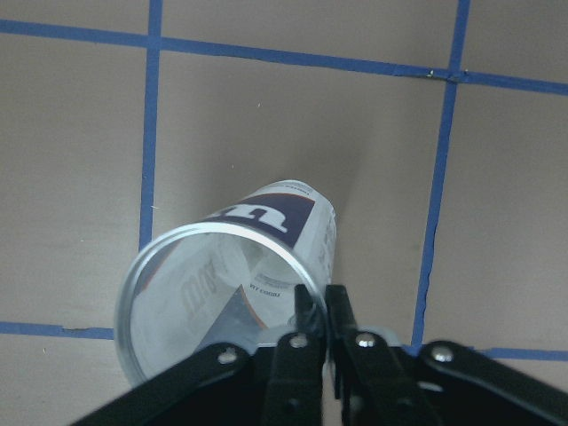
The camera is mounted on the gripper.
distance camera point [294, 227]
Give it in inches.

approx. 7.0 in

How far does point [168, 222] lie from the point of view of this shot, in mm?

approx. 335 mm

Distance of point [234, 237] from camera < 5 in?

no

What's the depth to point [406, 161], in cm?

approx. 34.3 cm

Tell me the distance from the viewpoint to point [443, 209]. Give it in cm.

approx. 35.1 cm

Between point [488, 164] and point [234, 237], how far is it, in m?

approx. 0.224 m

